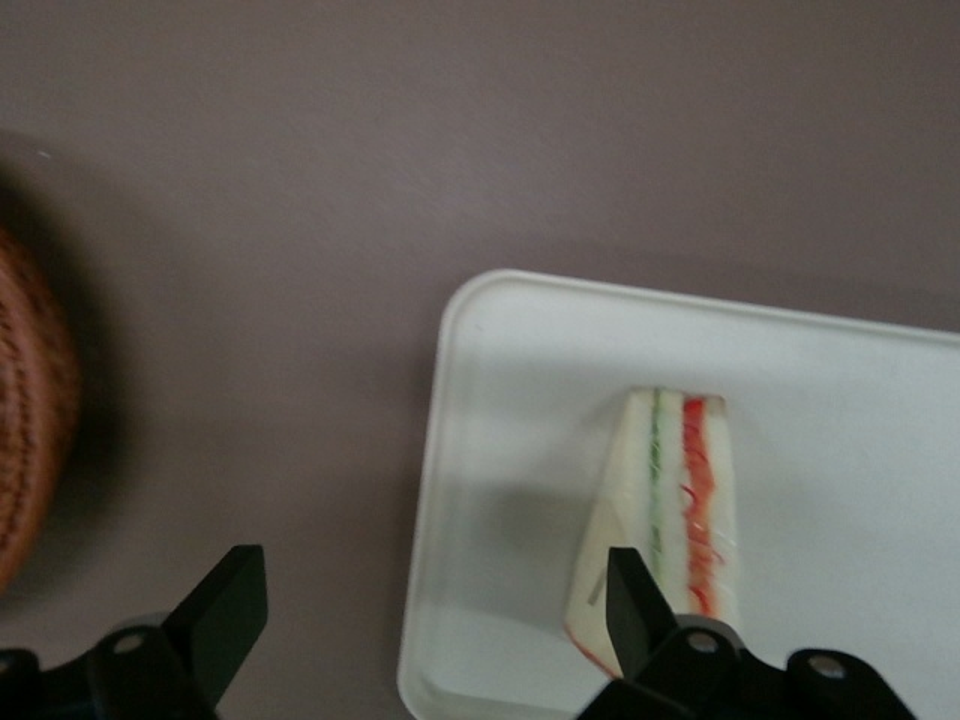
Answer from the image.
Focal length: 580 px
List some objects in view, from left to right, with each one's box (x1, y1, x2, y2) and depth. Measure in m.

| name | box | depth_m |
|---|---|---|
| brown woven basket | [0, 228, 80, 591] | 0.261 |
| white tray | [399, 272, 960, 720] | 0.300 |

